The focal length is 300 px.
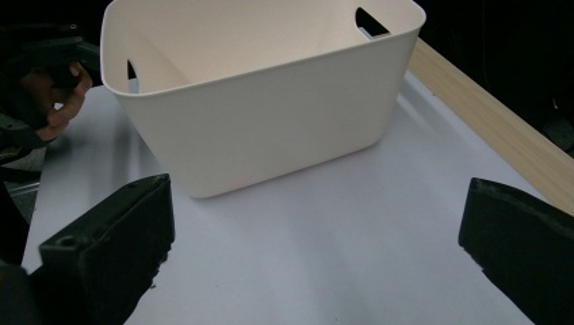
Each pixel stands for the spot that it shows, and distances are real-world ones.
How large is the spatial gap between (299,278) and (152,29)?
30.1 cm

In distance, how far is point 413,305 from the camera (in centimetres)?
24.0

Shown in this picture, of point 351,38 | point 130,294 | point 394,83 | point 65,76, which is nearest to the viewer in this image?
point 130,294

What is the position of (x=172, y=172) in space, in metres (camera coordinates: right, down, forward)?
(-0.104, 0.009, 0.269)

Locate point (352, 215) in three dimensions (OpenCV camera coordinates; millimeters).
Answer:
(66, 53, 293)

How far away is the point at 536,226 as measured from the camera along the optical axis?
0.213ft

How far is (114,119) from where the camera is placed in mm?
400

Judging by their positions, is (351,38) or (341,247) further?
(351,38)

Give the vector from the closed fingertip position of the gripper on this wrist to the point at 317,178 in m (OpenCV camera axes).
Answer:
(0.025, 0.011, 0.211)

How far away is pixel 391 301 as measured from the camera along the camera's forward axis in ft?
0.796

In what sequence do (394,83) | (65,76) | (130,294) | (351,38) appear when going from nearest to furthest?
(130,294) → (394,83) → (65,76) → (351,38)

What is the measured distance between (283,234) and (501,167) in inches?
9.85

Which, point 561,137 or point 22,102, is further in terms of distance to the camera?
point 561,137

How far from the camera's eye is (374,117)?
0.295m

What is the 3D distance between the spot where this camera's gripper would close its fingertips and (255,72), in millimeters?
118

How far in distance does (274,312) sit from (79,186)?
262mm

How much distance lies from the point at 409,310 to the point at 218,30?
1.154 feet

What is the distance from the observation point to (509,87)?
1167 mm

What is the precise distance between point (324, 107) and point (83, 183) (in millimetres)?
287

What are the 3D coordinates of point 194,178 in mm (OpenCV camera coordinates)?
(-86, 15, 275)

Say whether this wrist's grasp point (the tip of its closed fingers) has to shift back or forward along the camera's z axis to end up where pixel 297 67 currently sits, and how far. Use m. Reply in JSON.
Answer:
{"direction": "forward", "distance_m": 0.100}

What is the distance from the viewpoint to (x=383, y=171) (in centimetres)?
32.5

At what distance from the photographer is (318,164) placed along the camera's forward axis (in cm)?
33.4

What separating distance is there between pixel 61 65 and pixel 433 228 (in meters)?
0.392

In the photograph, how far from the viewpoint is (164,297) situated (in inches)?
9.99

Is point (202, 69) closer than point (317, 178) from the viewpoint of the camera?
No

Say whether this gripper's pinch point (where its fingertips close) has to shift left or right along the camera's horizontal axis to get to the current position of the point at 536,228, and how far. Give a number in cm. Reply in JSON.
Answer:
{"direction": "right", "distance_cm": 4.7}
